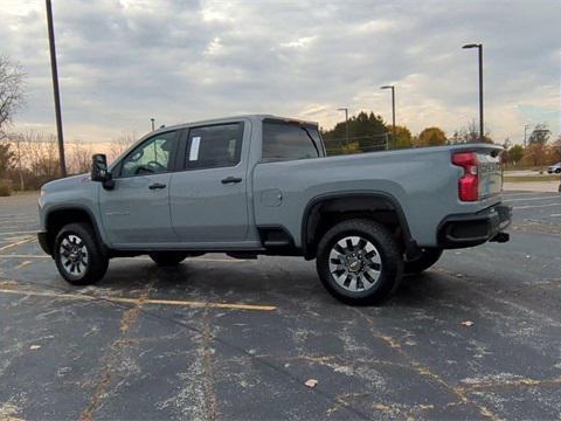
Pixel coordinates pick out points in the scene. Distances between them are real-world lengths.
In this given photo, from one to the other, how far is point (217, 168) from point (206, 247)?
0.90 m

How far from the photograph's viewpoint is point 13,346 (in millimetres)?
4385

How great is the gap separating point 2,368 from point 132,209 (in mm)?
2541

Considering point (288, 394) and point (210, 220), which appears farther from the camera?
point (210, 220)

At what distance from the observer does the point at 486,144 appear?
482 cm

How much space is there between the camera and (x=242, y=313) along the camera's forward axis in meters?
5.03

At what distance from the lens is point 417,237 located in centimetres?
466

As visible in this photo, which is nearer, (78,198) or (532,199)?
(78,198)

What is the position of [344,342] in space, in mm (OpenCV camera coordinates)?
(516, 1066, 4122)

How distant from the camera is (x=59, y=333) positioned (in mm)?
4655

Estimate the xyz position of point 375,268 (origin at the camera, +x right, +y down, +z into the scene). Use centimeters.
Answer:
(92, 56, 490)

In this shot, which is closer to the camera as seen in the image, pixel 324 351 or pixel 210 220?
pixel 324 351

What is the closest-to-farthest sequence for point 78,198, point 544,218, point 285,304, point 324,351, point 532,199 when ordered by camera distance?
point 324,351 → point 285,304 → point 78,198 → point 544,218 → point 532,199

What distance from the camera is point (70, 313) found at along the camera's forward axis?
17.4ft

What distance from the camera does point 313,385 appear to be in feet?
11.0

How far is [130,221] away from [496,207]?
4109 mm

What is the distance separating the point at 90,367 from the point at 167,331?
88 centimetres

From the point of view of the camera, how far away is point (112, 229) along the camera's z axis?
247 inches

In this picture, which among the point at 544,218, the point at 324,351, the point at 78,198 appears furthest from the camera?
the point at 544,218

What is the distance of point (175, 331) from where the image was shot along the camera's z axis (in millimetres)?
4588

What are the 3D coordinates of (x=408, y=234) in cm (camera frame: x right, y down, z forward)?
(118, 22, 469)

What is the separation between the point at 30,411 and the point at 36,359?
942 mm

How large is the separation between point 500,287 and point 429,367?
2603mm
